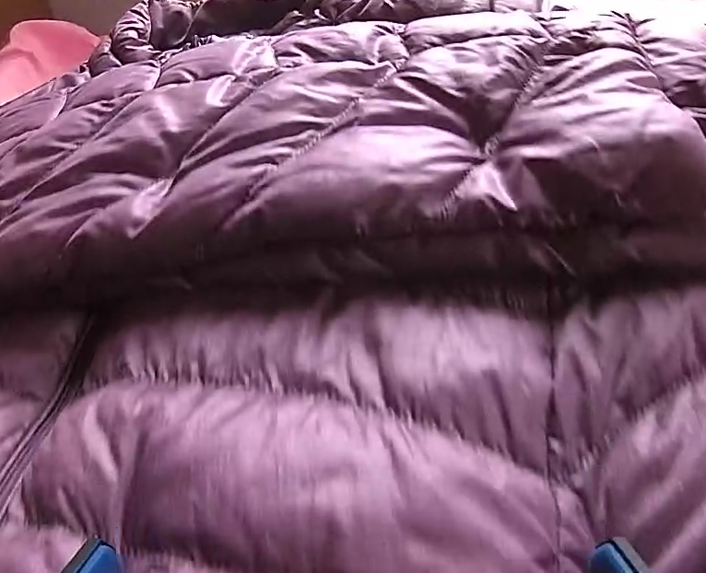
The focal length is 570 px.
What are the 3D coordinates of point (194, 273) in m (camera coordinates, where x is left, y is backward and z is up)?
(0.050, -0.175, 0.005)

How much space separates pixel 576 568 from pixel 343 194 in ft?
0.38

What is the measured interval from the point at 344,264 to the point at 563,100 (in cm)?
9.0

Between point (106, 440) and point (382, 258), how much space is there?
9.0 centimetres

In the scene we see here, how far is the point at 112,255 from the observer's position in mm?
172

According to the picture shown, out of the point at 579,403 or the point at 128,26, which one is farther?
the point at 128,26

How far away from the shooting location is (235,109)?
19.4 centimetres

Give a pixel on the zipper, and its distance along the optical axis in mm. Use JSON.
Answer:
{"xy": [7, 476], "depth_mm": 130}

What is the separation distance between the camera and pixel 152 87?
0.736 feet

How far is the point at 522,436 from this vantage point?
124 mm

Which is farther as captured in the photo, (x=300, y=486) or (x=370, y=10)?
(x=370, y=10)

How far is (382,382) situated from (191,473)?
0.05 metres

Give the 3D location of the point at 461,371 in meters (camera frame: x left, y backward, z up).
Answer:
(-0.026, -0.136, -0.020)

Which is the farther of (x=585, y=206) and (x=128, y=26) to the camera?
(x=128, y=26)

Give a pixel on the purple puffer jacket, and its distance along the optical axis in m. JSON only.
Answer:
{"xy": [314, 437], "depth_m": 0.124}

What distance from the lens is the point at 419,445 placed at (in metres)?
0.12

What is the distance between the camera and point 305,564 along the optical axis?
0.10 m

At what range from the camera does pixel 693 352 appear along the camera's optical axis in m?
0.13

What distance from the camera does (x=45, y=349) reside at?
0.573ft
